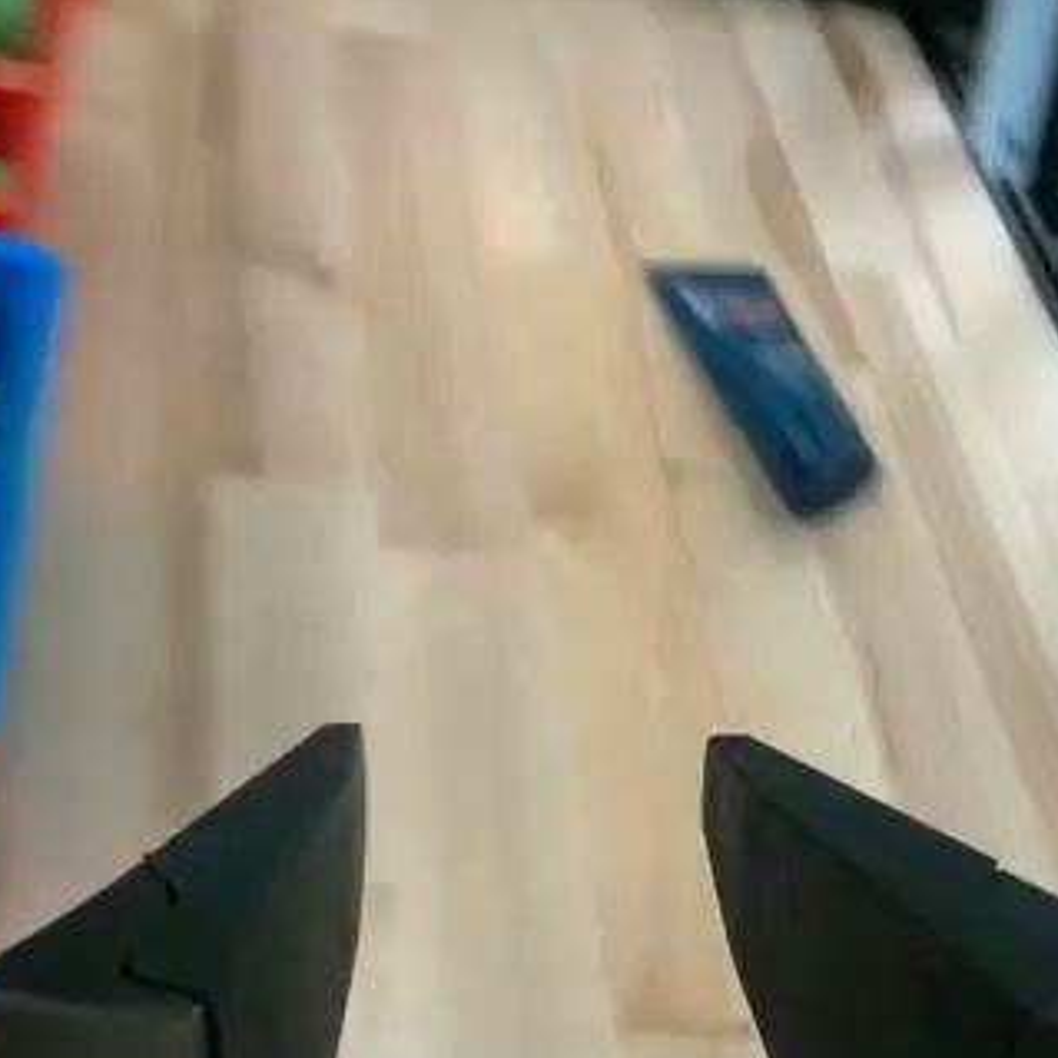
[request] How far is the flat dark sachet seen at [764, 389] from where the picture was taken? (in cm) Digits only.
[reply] 32.0
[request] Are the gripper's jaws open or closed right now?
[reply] The jaws are open, with a clear gap between them.
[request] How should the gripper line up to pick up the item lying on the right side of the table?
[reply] Turn the jaws to match its slant and close them gently across its narrower width.
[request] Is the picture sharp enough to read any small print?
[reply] No, the picture is blurry, so small print can't be read.
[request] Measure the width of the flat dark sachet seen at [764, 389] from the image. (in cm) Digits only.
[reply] 3.1
